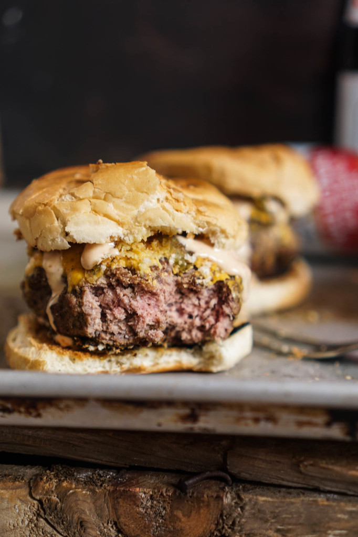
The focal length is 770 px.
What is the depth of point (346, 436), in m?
0.281
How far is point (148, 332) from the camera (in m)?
0.327
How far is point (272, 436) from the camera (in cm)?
28.9
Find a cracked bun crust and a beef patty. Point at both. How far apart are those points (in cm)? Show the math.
Cracked bun crust: pixel (121, 207), depth ≈ 31.9 cm
Beef patty: pixel (138, 308), depth ≈ 32.4 cm
Difference across the image ≈ 4.3 cm
Depth difference = 32.4 - 31.9 = 0.5 cm
Straight-line distance = √(difference across the image² + depth difference²) = √(4.3² + 0.5²) = 4.3 cm
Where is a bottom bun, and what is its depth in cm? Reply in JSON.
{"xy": [136, 360], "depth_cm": 33.2}
